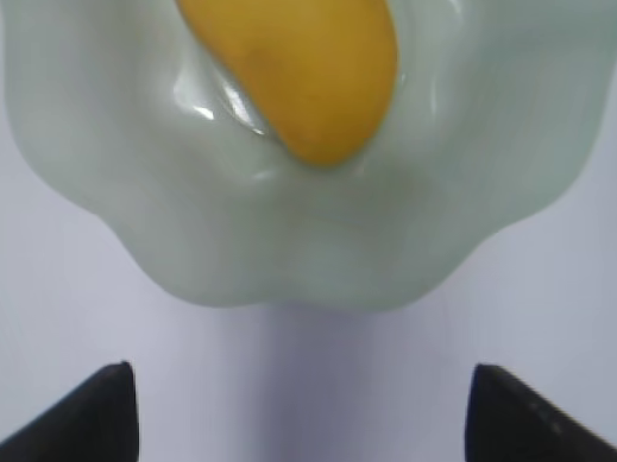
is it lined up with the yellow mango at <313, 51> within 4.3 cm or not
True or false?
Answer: false
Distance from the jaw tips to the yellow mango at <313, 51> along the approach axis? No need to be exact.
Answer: 0.10 m
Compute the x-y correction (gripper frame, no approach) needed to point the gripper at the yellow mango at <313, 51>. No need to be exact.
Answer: 0.01 m right, 0.06 m up
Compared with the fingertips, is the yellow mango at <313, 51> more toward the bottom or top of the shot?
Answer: top
